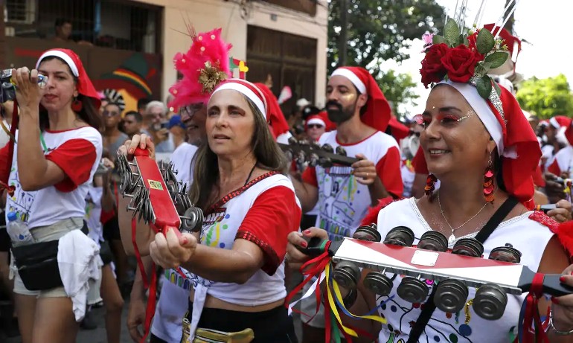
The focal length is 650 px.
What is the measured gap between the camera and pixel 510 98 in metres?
2.43

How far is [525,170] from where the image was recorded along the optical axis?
2.41 meters

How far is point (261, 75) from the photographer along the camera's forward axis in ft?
54.7

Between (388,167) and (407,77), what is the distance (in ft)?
94.7

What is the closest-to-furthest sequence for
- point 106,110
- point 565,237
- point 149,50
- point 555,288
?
point 555,288
point 565,237
point 106,110
point 149,50

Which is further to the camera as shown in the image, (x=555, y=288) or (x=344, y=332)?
(x=344, y=332)

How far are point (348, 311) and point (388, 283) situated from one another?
17.9 inches

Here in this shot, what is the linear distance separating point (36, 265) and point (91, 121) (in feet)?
3.38

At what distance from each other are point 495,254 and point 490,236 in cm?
37

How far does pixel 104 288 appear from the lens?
15.1ft

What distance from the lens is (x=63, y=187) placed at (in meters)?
3.88

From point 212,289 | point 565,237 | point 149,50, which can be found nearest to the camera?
point 565,237

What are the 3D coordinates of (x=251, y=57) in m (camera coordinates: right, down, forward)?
(-0.88, -2.82, 16.16)

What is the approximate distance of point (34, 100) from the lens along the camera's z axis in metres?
3.60

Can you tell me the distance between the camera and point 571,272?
1.84m

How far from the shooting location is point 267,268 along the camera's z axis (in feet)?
9.34

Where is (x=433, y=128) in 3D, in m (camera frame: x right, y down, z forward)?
(0.53, -0.16, 2.37)

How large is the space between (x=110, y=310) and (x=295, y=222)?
2.17 m

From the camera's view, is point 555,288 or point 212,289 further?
point 212,289

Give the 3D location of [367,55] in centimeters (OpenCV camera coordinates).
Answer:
(290, -417, 2339)

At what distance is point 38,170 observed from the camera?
3.54 meters

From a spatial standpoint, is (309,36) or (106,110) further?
(309,36)

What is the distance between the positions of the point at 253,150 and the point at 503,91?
1.23 m
